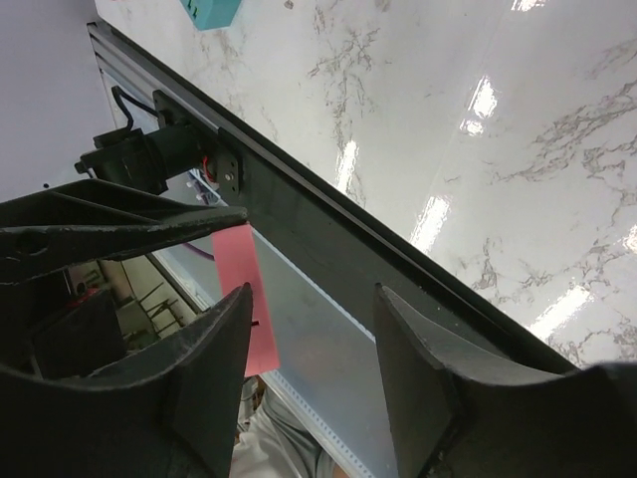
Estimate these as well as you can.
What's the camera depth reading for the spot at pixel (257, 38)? 35.6cm
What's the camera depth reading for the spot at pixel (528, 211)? 25.1cm
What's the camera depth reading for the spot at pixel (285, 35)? 32.9cm
